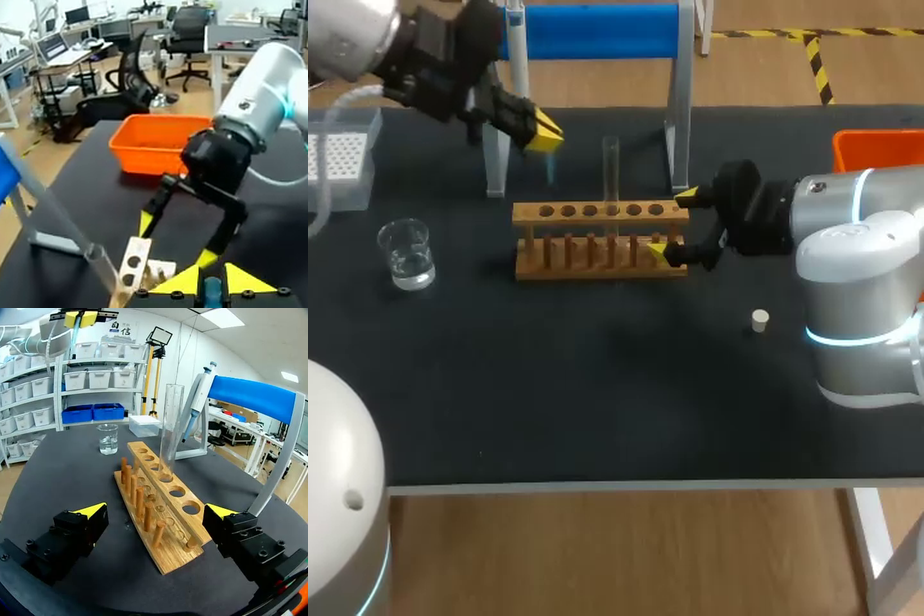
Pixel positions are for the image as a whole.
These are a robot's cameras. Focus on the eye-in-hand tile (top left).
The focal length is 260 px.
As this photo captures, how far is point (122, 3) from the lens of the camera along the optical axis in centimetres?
482.8

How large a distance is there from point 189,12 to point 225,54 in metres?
1.79

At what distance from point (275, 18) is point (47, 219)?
480.6 centimetres

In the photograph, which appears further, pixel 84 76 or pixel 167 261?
pixel 84 76

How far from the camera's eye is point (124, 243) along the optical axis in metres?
0.48

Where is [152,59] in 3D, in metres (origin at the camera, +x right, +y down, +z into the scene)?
(-0.071, -1.351, 3.513)

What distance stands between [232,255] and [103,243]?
0.830 feet

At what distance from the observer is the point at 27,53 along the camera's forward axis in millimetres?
2994

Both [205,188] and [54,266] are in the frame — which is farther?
[54,266]

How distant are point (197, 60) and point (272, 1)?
2070 mm

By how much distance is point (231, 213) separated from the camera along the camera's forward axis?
0.31 meters

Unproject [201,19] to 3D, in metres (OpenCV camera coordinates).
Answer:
(0.528, -1.750, 2.958)

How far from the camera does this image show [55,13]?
2855mm

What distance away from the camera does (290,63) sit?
350 millimetres

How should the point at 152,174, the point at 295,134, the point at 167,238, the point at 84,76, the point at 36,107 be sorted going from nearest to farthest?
1. the point at 167,238
2. the point at 152,174
3. the point at 295,134
4. the point at 84,76
5. the point at 36,107

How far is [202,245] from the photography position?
1.473ft

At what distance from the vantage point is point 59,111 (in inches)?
89.30

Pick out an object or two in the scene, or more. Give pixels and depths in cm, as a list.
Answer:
- orange bin [161,141]: 71.3 cm
